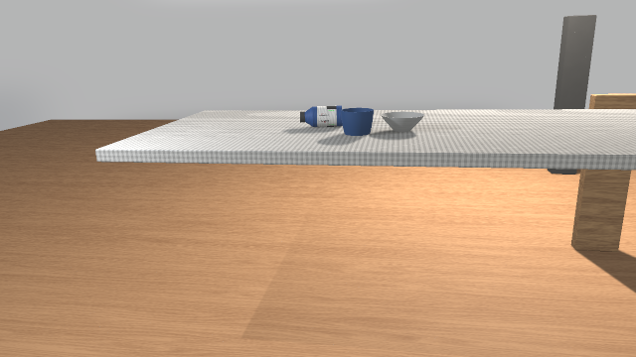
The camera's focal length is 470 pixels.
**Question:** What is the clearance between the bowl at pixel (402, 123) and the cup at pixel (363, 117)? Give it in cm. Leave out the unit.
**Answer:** 2.5

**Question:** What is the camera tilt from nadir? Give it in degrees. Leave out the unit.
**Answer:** 74

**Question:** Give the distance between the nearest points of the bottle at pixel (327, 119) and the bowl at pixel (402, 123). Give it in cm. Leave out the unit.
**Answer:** 10.5

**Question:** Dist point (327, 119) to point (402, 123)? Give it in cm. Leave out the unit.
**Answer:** 20.9

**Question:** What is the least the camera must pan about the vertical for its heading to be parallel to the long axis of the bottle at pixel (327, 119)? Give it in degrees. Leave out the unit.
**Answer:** 89

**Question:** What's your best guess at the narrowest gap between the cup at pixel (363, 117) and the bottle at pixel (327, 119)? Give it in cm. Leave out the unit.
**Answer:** 5.1

